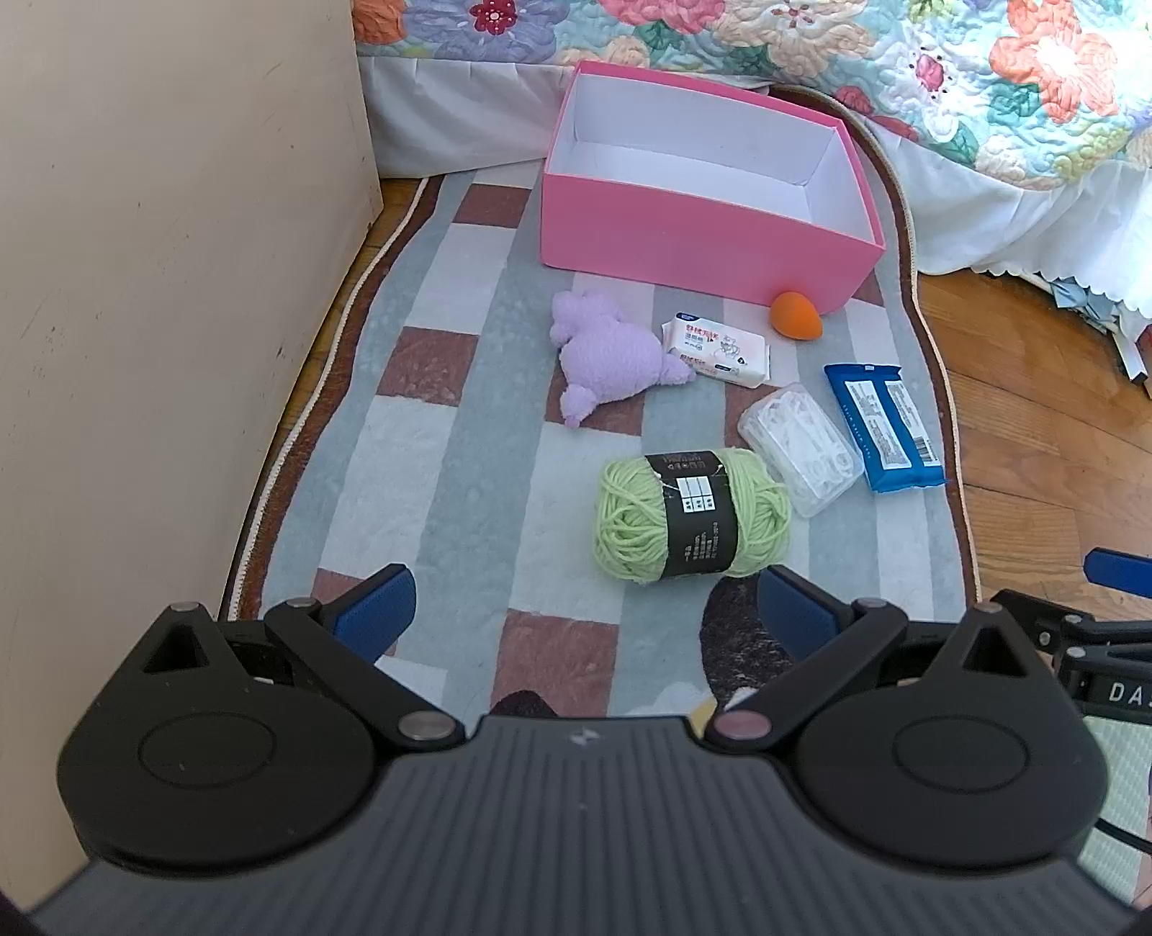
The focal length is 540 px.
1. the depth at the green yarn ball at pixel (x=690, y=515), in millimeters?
Measured from the camera, the green yarn ball at pixel (x=690, y=515) is 288 mm away.
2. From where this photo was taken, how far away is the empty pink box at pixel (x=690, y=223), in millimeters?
The empty pink box at pixel (x=690, y=223) sits 384 mm from the camera.
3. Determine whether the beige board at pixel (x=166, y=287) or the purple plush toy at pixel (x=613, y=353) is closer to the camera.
Of the beige board at pixel (x=166, y=287) and the purple plush toy at pixel (x=613, y=353), the lower depth value goes to the beige board.
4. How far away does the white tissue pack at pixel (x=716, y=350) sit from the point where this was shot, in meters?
Along the camera's viewing axis, the white tissue pack at pixel (x=716, y=350) is 0.407 m out.
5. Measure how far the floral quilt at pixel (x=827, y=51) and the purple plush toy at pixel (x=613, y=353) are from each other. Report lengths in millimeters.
The straight-line distance between the floral quilt at pixel (x=827, y=51) and the purple plush toy at pixel (x=613, y=353) is 387 mm.
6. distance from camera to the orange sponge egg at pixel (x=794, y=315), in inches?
The camera sees the orange sponge egg at pixel (x=794, y=315) at a depth of 16.7 in.
